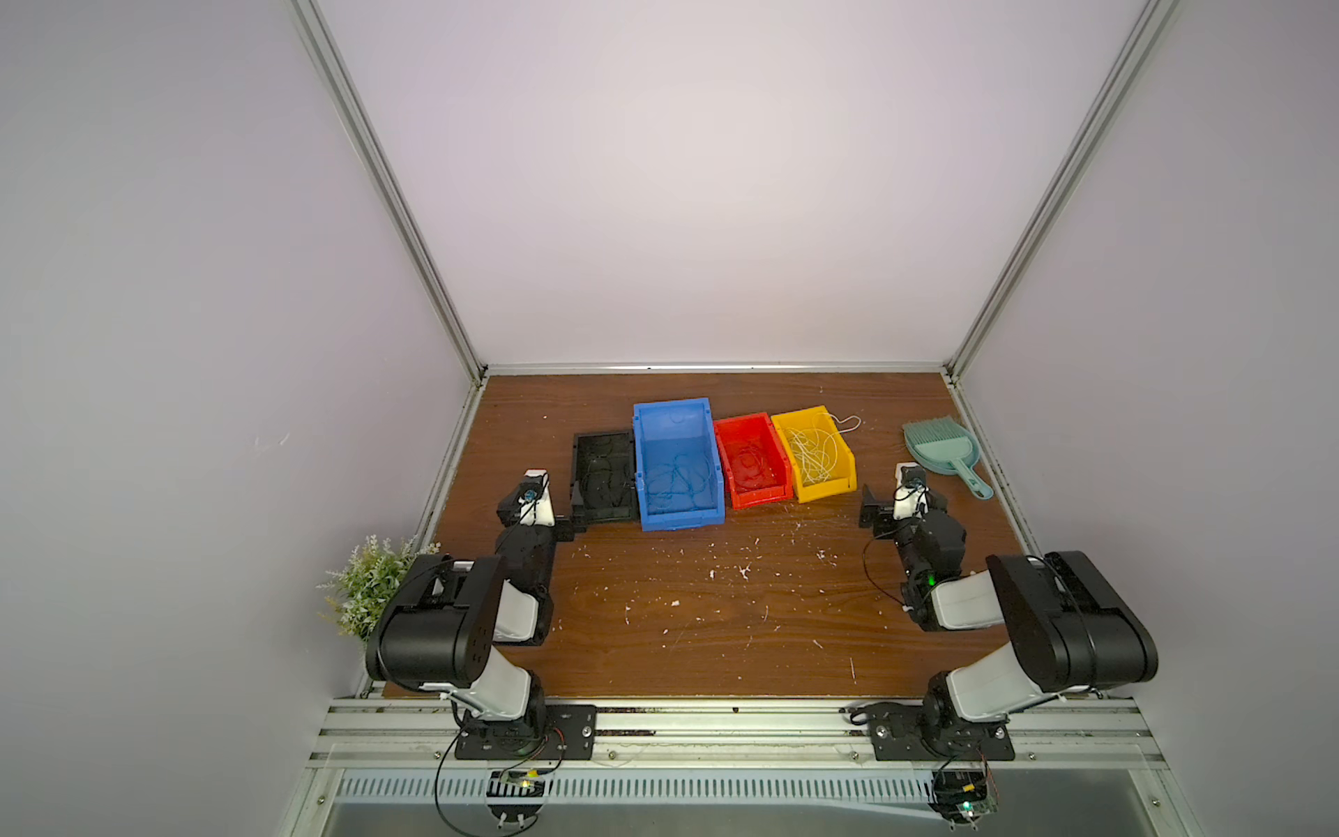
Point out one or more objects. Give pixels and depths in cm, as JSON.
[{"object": "blue cable", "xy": [686, 481], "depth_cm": 103.7}, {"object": "red cable", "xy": [751, 468], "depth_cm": 105.4}, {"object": "green dustpan", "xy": [932, 444], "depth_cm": 107.6}, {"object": "red plastic bin", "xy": [757, 473], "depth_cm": 104.1}, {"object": "blue plastic bin", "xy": [678, 463], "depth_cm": 106.5}, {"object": "black plastic bin", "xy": [605, 491], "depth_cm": 102.5}]
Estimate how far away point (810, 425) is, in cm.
107.3
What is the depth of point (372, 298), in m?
1.075
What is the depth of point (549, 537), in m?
0.805
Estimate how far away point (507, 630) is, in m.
0.620
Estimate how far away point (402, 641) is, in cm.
45.6
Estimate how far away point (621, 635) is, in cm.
84.5
